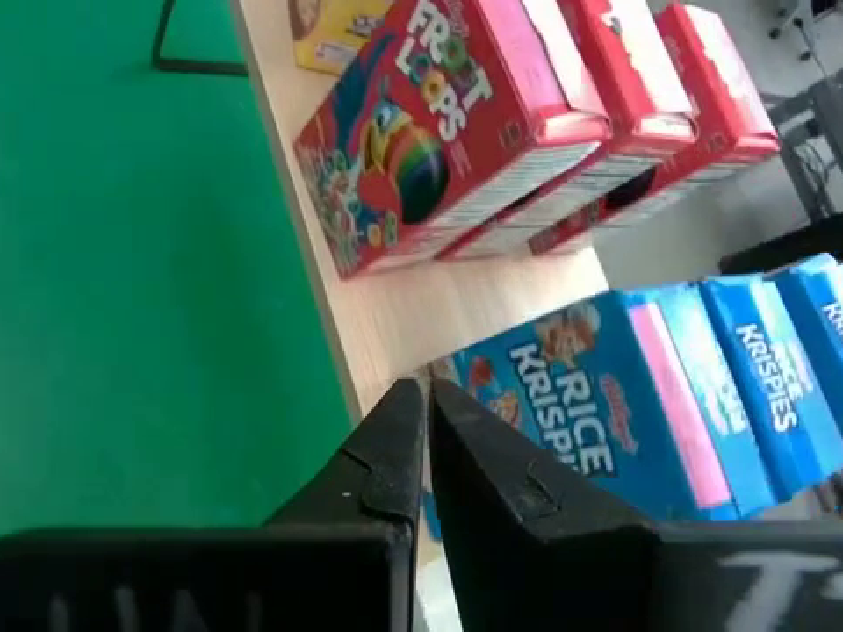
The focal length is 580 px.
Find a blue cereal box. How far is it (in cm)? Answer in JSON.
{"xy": [803, 450], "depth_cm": 17.4}
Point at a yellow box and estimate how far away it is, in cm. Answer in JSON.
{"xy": [327, 41], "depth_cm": 26.9}
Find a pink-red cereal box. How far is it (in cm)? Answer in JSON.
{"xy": [738, 143], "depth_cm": 23.7}
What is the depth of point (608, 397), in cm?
16.6
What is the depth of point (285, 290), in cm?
40.9
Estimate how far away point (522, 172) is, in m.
0.18
